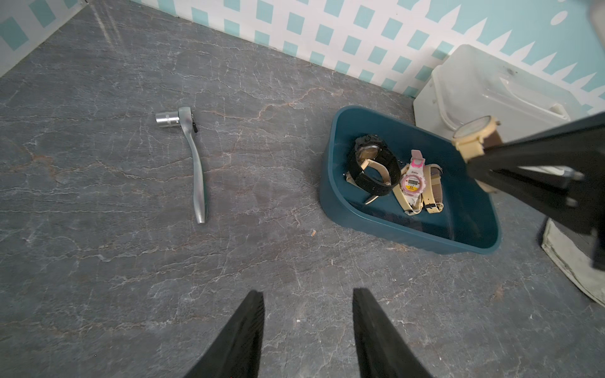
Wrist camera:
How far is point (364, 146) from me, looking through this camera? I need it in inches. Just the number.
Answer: 12.0
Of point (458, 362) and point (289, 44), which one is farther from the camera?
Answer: point (289, 44)
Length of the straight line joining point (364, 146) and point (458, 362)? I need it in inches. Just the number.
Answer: 10.6
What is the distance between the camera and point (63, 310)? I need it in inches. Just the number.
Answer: 6.9
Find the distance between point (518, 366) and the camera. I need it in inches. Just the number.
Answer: 10.5
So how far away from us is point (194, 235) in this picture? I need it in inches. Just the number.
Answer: 9.0
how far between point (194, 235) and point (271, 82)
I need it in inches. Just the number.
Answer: 10.6
